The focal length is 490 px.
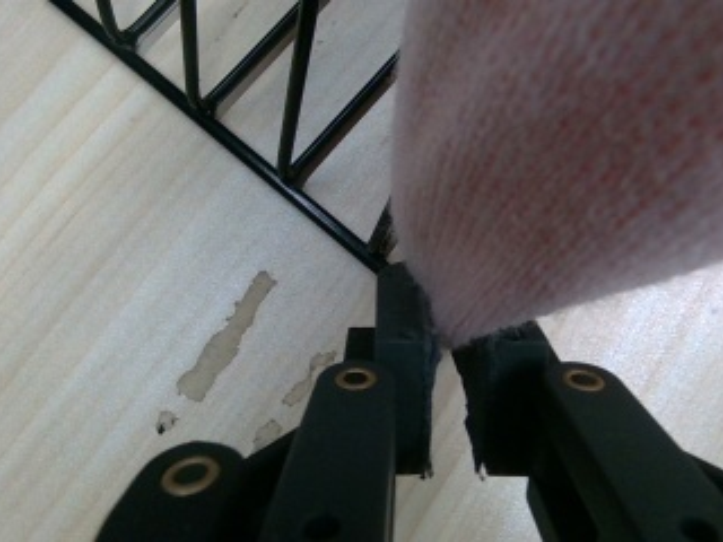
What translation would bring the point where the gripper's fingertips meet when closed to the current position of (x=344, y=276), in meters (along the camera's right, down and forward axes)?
(-0.022, -0.006, 0.023)

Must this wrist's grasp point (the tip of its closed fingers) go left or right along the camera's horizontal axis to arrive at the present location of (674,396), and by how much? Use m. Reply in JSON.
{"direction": "right", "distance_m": 0.066}

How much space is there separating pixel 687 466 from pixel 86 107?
6.62 inches

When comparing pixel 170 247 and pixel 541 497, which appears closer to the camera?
pixel 541 497

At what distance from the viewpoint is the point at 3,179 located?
0.488ft

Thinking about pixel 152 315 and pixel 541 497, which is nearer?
pixel 541 497

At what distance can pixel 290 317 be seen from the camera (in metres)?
0.135

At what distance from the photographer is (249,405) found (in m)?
0.132

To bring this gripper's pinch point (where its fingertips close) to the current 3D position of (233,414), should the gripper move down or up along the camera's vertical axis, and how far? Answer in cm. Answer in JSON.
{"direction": "down", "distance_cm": 3.1}

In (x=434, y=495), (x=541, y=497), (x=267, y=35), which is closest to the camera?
(x=541, y=497)

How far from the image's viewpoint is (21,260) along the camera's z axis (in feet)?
0.472

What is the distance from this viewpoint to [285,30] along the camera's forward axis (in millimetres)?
149

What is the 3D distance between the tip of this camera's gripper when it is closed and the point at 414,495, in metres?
0.053

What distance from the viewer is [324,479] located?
0.054 m

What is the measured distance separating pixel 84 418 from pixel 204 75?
0.102m

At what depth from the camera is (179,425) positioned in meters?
0.133

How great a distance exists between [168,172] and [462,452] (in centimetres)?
11.2

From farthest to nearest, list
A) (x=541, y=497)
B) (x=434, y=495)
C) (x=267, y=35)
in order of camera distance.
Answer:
(x=267, y=35) → (x=434, y=495) → (x=541, y=497)

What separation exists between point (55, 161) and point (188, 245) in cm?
4.8

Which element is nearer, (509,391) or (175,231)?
(509,391)

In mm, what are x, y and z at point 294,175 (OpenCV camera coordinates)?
(-18, -27, 138)

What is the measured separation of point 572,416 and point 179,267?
4.38 inches

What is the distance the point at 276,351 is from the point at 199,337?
21 mm

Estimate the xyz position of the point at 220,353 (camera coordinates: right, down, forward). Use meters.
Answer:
(-0.038, 0.022, 0.135)

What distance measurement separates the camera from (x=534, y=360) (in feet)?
0.247

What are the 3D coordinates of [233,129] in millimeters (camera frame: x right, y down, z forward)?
(-37, -41, 145)

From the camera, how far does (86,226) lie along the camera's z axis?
0.471 feet
